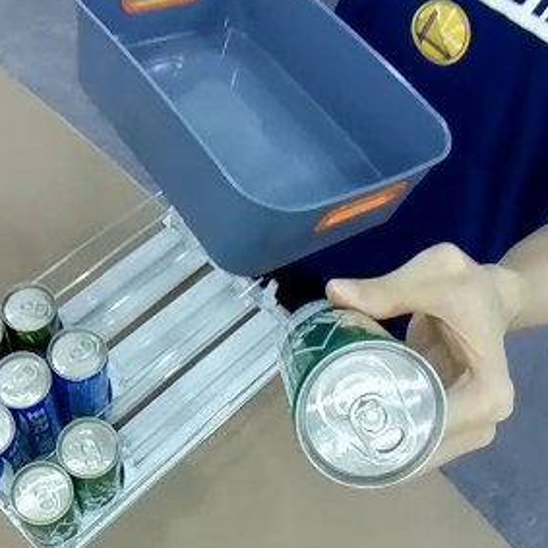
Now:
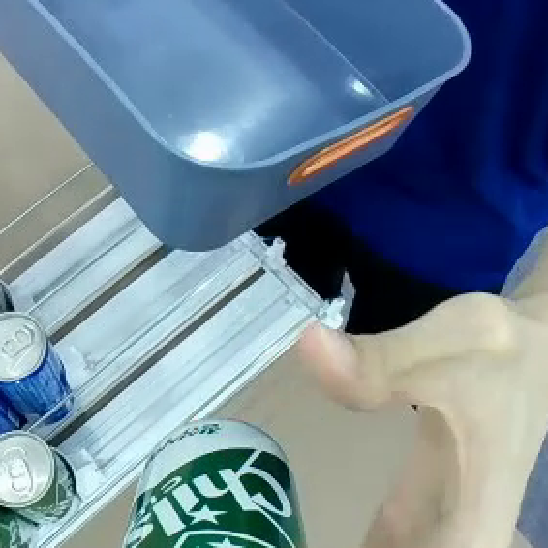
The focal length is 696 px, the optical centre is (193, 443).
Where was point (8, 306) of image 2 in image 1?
[61, 327]
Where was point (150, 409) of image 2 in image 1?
[172, 418]
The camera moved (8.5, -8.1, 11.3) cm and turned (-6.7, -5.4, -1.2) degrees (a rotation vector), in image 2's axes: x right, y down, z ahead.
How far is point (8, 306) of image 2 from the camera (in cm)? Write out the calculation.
In image 1: (61, 327)
Lens distortion: too large to triangulate
Depth by eye ≈ 54.7 cm
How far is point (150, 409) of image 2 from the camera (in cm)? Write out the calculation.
In image 1: (172, 418)
Lens distortion: small
Corrected for the turn = (172, 418) rotated by (6.7, 5.4, 1.2) degrees = (239, 336)
Parallax in x = 239 − 150 = 89 px
Pixels from centre = 239 − 193 = 46 px
Depth = (focal length × move right − pixels from centre × move ahead) / parallax = (696 × 8.5 − 46 × 11.3) / 89 = (5916 − 519.8) / 89 = 5396.2 / 89 = 60.6 cm
